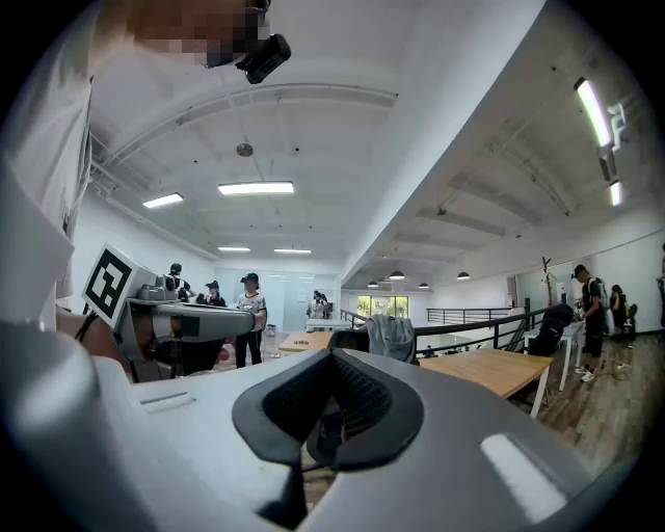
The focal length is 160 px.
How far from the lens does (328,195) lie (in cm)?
351.9

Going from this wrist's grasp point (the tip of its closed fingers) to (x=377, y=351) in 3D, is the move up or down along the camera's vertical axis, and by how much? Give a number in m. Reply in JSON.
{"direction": "down", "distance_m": 0.211}

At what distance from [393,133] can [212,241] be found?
22.673 feet

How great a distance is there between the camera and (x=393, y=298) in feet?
20.730

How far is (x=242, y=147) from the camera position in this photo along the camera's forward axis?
1.361 meters

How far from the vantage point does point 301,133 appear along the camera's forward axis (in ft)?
6.421

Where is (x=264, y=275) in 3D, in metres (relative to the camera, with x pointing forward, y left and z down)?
(6.105, 2.769, 0.242)

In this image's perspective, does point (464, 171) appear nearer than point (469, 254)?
Yes

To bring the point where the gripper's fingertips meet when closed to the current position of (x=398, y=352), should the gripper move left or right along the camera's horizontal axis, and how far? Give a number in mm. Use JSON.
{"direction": "right", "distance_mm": 209}

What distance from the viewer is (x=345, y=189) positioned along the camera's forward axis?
10.792 feet

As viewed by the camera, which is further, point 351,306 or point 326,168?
point 351,306

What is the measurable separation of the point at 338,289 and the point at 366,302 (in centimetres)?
131.7

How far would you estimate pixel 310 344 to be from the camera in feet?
5.586

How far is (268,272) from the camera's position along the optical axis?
6.134m

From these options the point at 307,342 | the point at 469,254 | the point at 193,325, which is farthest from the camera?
the point at 469,254

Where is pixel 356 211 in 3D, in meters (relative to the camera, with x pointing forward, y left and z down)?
(3.726, -0.602, -1.445)

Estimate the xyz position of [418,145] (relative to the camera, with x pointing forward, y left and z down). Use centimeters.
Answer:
(102.3, -72.0, -104.3)

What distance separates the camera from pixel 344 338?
0.595 meters

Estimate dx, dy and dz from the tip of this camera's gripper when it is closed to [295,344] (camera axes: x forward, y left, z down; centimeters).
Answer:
(156.0, 41.2, 79.4)

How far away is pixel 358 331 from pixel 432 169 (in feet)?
3.789

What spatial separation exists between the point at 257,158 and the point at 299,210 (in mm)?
1877

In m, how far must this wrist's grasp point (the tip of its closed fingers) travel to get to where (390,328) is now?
0.468

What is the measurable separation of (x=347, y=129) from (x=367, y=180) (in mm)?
1028

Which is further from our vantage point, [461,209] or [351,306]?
[351,306]

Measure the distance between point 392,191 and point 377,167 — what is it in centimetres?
85.7

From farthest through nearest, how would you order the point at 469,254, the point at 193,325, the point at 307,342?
1. the point at 469,254
2. the point at 307,342
3. the point at 193,325

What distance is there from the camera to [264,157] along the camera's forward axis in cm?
236.7
